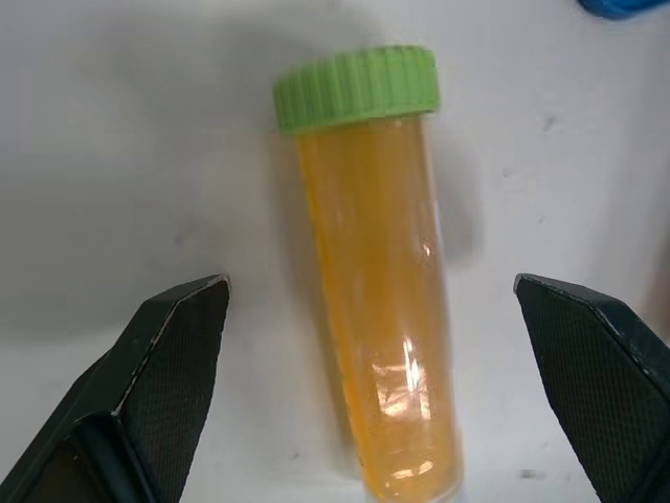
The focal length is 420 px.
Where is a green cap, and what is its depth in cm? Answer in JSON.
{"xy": [348, 88], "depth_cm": 7.9}
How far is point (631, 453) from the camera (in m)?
0.063
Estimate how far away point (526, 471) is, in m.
0.141
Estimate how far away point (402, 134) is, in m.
0.087
